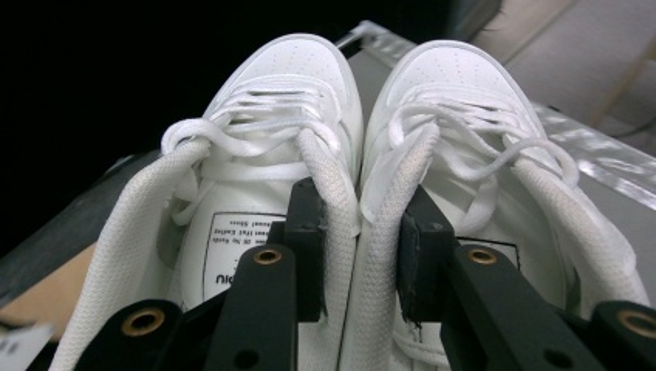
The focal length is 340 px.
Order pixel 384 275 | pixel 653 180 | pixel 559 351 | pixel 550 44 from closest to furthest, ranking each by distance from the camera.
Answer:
pixel 559 351 → pixel 384 275 → pixel 653 180 → pixel 550 44

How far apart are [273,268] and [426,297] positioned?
0.037 metres

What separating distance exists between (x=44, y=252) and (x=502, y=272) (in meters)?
0.611

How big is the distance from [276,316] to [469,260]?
0.042 metres

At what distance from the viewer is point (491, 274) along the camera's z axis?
0.066 metres

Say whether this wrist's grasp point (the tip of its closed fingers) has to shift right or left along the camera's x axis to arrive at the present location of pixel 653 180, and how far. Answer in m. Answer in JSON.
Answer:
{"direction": "right", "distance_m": 0.310}

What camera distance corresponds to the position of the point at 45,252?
1.577 feet

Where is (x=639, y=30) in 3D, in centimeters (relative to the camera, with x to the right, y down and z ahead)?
(104.7, -52.0, 112.4)

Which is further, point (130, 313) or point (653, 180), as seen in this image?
point (653, 180)

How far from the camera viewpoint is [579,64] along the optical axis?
3.499ft

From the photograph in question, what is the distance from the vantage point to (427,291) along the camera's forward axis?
79 millimetres

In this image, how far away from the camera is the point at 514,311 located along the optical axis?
2.23 inches

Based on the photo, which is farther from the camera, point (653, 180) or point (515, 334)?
point (653, 180)

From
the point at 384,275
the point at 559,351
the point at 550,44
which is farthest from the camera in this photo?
the point at 550,44

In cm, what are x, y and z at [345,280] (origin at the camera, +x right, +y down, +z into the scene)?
(0.5, 2.6, 9.3)

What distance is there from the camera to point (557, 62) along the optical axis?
1083mm

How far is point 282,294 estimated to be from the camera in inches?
2.40

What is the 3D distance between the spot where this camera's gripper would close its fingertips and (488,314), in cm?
6.1

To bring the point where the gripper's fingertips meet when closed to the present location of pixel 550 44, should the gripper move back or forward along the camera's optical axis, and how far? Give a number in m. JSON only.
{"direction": "forward", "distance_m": 1.025}

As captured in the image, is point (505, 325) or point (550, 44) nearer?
point (505, 325)

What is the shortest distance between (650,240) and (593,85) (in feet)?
3.102

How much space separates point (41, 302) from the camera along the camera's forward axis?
0.420 m

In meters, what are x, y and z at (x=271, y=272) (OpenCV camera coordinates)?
(-0.011, 0.017, 0.067)

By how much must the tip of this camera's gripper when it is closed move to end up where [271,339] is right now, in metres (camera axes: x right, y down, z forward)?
(-0.017, 0.017, -0.061)

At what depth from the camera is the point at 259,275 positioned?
6.6 cm
